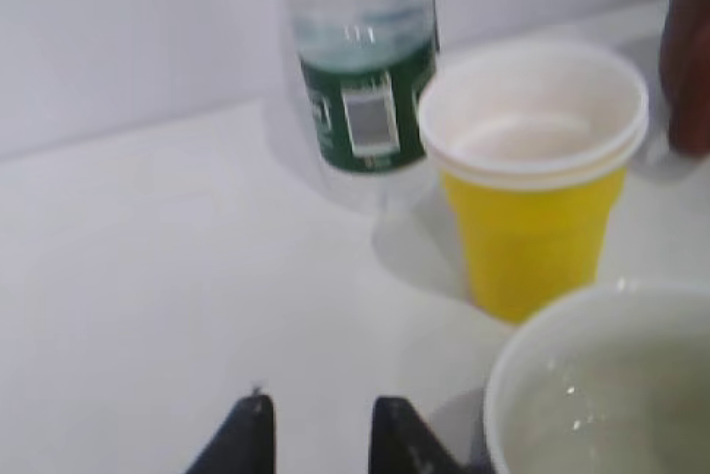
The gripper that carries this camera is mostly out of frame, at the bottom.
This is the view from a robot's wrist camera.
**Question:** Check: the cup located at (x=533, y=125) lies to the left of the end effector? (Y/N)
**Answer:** N.

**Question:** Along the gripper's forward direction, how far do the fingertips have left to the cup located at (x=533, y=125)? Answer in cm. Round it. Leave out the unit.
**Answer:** 17

